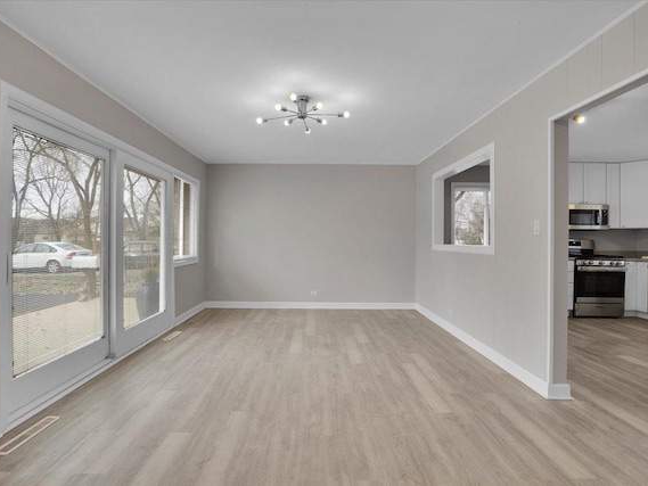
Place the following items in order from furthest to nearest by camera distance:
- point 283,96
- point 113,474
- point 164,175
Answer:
point 164,175 → point 283,96 → point 113,474

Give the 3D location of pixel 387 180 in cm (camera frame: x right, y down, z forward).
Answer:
(113, -111, 665)

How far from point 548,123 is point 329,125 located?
2.30 m

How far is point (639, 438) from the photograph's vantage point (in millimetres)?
2367

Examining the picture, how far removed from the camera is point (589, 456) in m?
2.16

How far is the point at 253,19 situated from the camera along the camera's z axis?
2275mm

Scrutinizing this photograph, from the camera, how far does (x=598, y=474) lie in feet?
6.55

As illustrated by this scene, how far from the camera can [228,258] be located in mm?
6559

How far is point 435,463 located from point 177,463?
1407 millimetres

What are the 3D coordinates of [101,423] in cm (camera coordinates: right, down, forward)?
(-146, 119, 240)

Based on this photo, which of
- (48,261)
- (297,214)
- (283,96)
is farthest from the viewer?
(297,214)

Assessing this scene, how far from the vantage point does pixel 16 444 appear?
2.13 meters

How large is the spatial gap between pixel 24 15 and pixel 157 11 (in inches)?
32.9

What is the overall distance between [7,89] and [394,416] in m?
3.28

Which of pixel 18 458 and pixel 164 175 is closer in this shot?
pixel 18 458

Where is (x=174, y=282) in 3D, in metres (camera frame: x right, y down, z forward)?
(-2.10, 0.56, 5.13)

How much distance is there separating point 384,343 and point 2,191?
3.80 metres

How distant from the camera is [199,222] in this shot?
6.17m

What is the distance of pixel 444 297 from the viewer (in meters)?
5.31

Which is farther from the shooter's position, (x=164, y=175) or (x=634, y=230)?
(x=634, y=230)

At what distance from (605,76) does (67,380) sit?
4465 millimetres

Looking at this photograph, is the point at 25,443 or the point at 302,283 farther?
the point at 302,283

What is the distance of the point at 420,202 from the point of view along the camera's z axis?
647 centimetres
